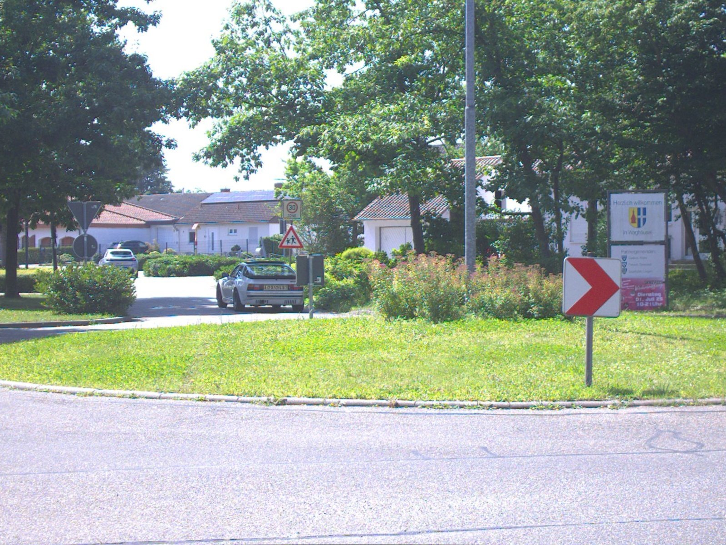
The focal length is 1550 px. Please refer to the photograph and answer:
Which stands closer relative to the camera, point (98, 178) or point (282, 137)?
point (98, 178)

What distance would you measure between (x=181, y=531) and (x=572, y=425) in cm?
485

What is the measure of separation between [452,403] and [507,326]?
5.15m

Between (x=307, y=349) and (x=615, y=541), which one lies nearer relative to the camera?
(x=615, y=541)

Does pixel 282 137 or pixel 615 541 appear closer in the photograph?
pixel 615 541

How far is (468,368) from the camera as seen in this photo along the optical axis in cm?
1533

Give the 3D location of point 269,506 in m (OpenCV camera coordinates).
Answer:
(-0.52, 1.29, 8.64)

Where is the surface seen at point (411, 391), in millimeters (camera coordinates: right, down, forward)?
(425, 1027, 13529)

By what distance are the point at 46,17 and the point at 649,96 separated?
1625 centimetres

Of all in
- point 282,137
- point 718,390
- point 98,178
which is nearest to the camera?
point 718,390

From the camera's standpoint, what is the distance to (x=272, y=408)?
1306 cm

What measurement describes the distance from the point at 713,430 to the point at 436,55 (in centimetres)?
3399

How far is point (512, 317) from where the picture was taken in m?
18.6

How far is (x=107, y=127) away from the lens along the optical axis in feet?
135

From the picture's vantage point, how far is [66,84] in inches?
1907

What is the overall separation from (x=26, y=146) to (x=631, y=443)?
32.8 metres

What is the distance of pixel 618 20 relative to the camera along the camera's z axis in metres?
35.0

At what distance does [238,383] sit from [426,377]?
5.75ft

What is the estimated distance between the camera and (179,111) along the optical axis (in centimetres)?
4104

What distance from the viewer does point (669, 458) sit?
1044 centimetres

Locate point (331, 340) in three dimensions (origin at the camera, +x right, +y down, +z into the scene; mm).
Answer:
(-354, 754, 17339)

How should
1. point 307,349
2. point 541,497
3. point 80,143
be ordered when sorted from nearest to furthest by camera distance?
point 541,497, point 307,349, point 80,143

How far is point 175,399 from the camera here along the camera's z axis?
13.7 meters
